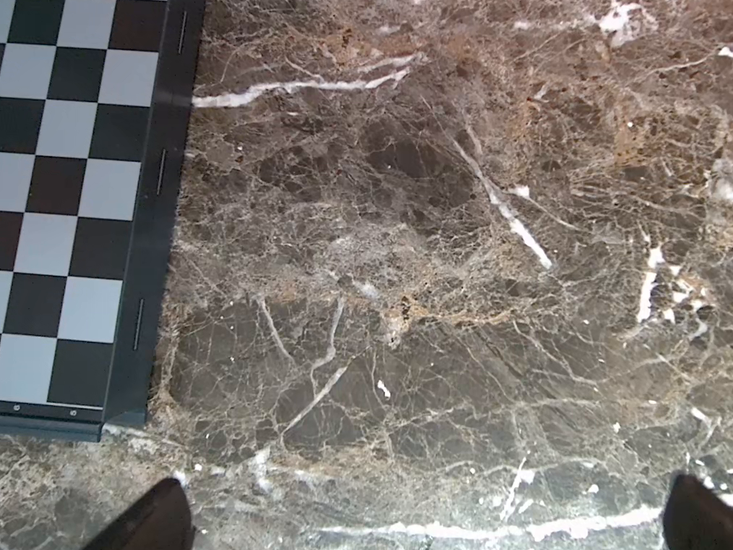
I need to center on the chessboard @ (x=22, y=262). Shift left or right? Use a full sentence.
The chessboard is positioned to the gripper's left.
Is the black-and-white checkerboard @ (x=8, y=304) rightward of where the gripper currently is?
nope
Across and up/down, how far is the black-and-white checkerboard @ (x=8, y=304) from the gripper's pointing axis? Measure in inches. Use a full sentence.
Aligning the claw with the black-and-white checkerboard @ (x=8, y=304) in gripper coordinates takes 7.8 inches to the left and 1.9 inches down.
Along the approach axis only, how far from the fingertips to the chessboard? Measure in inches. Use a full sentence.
Measured along the approach axis, the fingertips are short of the chessboard by 5.5 inches.
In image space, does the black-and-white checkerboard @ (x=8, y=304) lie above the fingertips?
Yep.
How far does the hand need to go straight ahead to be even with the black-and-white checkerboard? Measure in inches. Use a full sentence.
Only counting the approach direction, the black-and-white checkerboard is forward of the fingertip plane by 5.1 inches.
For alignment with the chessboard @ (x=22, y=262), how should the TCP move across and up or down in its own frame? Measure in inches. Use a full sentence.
In gripper coordinates, pointing the fingers straight at the chessboard @ (x=22, y=262) calls for a shift of 7.6 inches to the left and 1.3 inches down.
